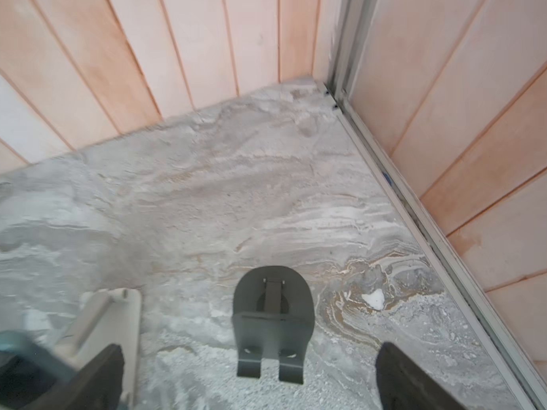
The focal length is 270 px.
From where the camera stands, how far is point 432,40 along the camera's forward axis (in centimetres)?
29.3

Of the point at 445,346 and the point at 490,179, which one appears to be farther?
the point at 490,179

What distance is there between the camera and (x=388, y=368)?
0.093 meters

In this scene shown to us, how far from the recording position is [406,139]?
1.230ft

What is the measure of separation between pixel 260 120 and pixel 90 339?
0.321 meters

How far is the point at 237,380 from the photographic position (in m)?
0.246

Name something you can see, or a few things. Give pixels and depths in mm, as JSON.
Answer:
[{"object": "desk", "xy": [175, 204], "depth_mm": 327}]

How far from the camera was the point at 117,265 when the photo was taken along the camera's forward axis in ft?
0.958

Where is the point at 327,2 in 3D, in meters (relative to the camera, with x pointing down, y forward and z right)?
(-0.246, 0.353, 0.067)

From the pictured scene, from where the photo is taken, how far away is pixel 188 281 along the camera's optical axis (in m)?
0.285

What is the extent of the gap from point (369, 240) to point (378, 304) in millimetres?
64

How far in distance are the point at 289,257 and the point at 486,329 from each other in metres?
0.227

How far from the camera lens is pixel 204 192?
13.15 inches

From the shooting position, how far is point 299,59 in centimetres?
40.2

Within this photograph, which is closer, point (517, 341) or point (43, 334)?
point (43, 334)

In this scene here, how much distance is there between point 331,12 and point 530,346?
426mm

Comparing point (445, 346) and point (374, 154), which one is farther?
point (374, 154)

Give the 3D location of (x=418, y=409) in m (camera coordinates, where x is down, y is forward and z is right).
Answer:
(0.054, 0.079, 0.040)
